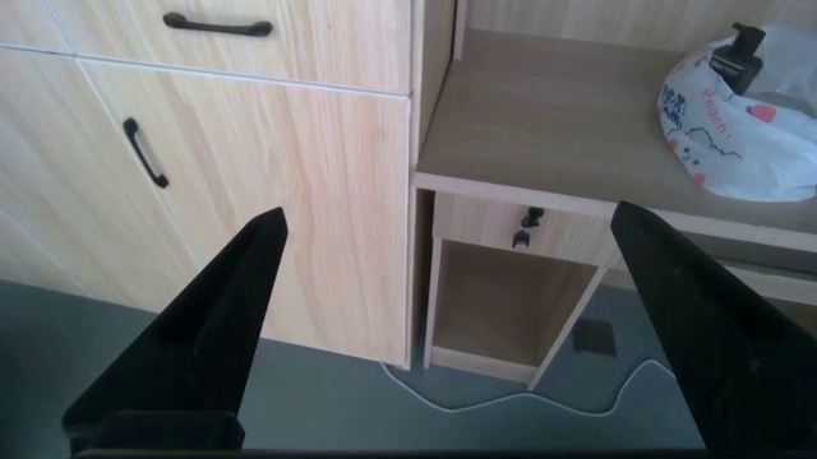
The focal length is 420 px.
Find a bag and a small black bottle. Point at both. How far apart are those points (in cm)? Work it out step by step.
Bag: pixel (742, 139), depth ≈ 49.7 cm
Small black bottle: pixel (735, 63), depth ≈ 56.7 cm
Difference across the image ≈ 13.2 cm
Depth difference = 56.7 - 49.7 = 7.0 cm
Straight-line distance = sqrt(difference across the image^2 + depth difference^2) = sqrt(13.2^2 + 7.0^2) = 14.9 cm
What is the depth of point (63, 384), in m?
1.000
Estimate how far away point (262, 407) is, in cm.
98.4
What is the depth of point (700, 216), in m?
0.507
